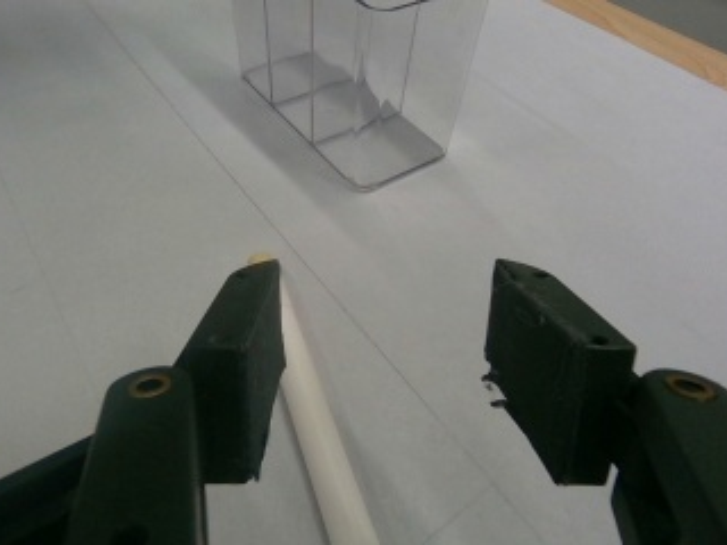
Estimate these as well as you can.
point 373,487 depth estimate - 0.15 meters
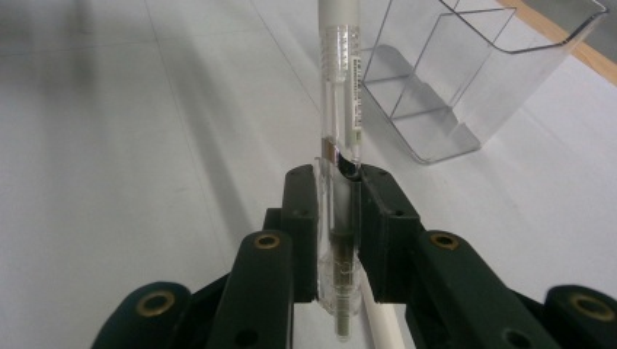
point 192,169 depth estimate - 0.18 meters
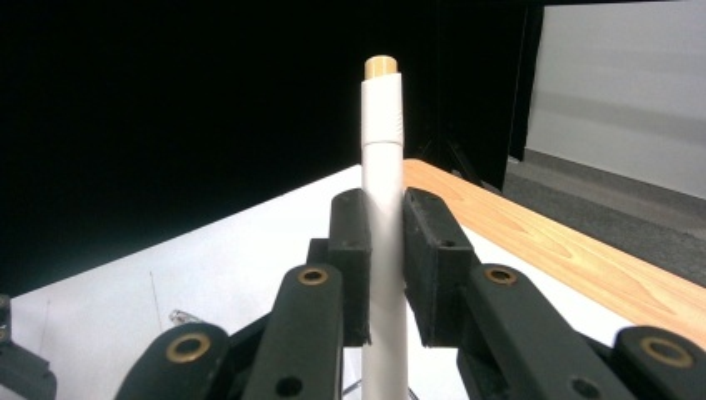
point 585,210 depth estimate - 1.40 meters
